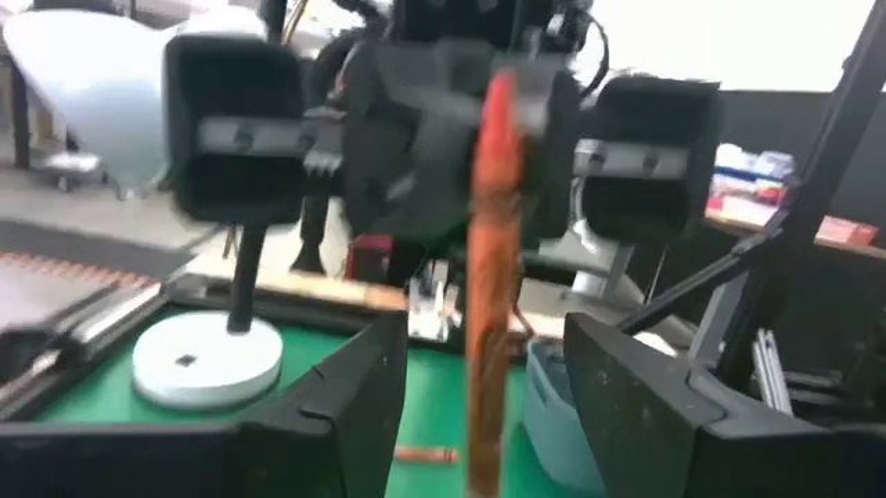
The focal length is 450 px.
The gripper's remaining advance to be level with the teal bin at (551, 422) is 203 mm.
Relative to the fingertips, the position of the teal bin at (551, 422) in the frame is lower.
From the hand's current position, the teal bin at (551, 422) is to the right.
